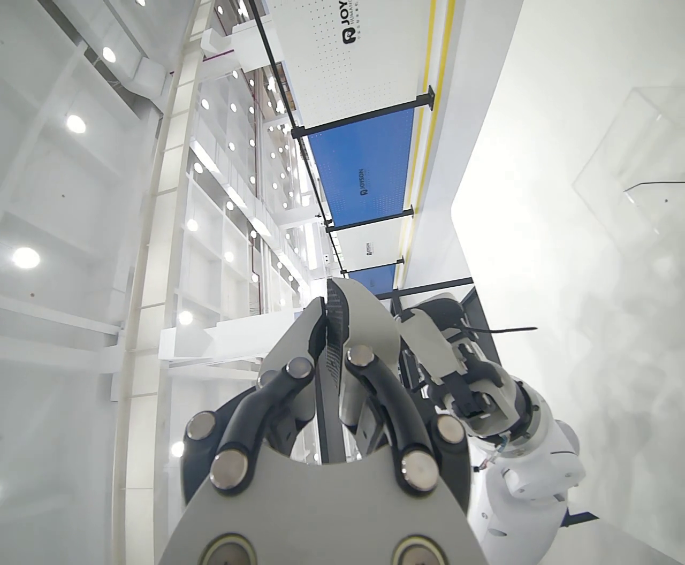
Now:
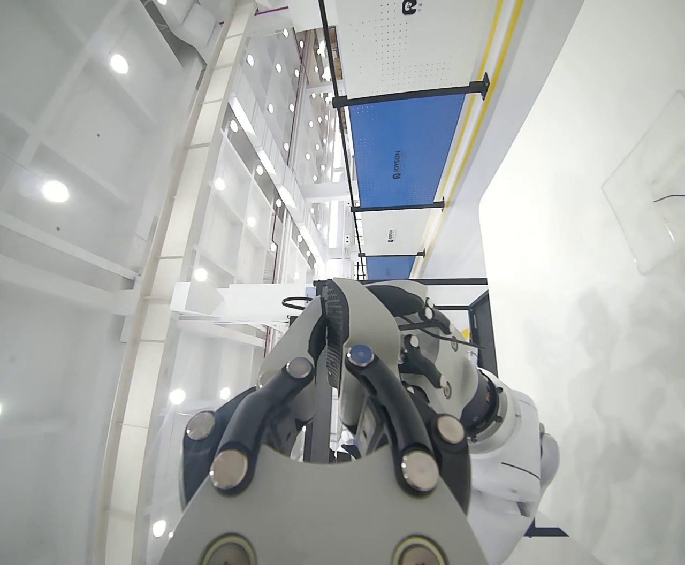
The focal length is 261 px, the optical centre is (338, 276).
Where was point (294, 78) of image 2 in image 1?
[250, 115]
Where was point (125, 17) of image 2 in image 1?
[75, 77]
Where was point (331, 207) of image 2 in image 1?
[305, 230]
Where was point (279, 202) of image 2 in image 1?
[254, 233]
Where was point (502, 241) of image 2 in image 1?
[477, 242]
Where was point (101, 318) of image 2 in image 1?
[87, 383]
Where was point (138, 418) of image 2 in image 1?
[141, 482]
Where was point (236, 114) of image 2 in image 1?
[199, 156]
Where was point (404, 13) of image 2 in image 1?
[345, 42]
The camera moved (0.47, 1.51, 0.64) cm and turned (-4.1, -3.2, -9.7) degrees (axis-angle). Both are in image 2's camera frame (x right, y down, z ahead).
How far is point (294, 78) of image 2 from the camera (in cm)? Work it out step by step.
Same point in image 1: (250, 115)
Lens distortion: too large to triangulate
Estimated depth ≈ 509.6 cm
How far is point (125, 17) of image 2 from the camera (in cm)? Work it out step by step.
Same point in image 1: (75, 77)
Lens distortion: too large to triangulate
Estimated depth ≈ 254.5 cm
